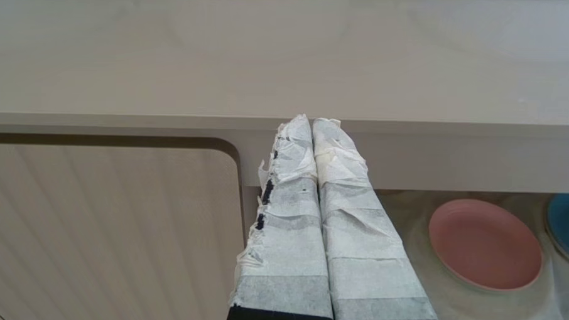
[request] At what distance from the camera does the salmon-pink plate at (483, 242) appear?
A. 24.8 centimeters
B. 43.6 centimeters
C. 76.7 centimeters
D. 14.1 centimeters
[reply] C
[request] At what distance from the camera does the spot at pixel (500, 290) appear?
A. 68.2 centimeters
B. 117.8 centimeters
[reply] A
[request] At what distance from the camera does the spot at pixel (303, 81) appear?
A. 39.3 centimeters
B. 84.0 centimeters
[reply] A
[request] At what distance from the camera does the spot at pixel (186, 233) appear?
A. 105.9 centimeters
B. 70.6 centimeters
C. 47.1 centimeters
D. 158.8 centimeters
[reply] C
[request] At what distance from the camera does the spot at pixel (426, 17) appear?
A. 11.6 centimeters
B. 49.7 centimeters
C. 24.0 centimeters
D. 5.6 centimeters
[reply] B
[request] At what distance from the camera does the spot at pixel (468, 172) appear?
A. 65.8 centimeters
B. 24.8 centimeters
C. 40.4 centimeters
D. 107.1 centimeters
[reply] C
